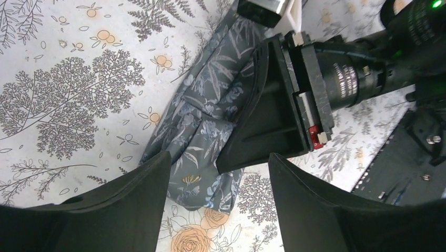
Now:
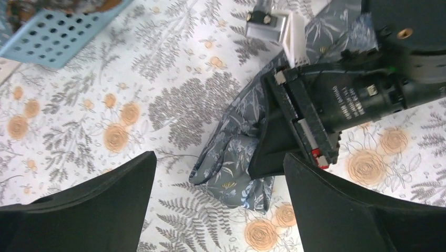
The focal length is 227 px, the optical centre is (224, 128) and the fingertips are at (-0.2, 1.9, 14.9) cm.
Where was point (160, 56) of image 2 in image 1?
[6, 22]
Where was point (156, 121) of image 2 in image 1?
[9, 123]
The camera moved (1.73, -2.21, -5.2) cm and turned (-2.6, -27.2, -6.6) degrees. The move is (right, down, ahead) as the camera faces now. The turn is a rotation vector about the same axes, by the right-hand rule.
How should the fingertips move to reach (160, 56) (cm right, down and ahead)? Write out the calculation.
In image 1: (6, 22)
Lens distortion: small
Without the rotation = (6, 22) rotated by (2.6, 27.2, 6.6) degrees = (164, 23)
Shift in y = 23 - 56 = -33 px
Pixels from centre = 23 - 128 = -105 px
Depth = (focal length * move down - pixels from centre * move ahead) / shift = (227 * (-2.21) - (-105) * (-5.2)) / (-33) = (-501.67 - 546) / (-33) = -1047.67 / (-33) = 31.7 cm
Right of the camera = (x - centre x) * depth / focal length = (160 - 224) * 31.7 / 227 = -8.9 cm
Down from the camera = (y - centre y) * depth / focal length = (56 - 128) * 31.7 / 227 = -10.1 cm
From the fingertips = (right, down, depth) - fingertips = (-8.9, -10.1, 31.7) - (-0.2, 1.9, 14.9) = (-8.7, -12.0, 16.8) cm
Would the fingertips close on that exact spot? no
